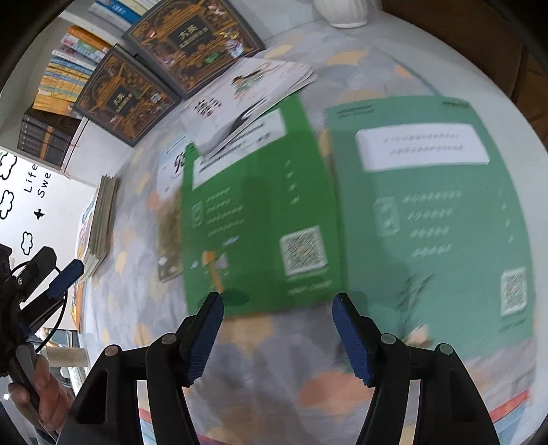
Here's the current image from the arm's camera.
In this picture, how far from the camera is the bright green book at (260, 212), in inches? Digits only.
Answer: 6.9
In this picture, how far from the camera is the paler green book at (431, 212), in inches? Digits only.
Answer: 4.6
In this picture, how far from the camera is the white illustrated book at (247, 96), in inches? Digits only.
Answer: 8.8
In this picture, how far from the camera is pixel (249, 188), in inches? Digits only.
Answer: 7.3
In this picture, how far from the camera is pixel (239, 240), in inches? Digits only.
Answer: 7.0
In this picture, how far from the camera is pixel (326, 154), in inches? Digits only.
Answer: 6.4
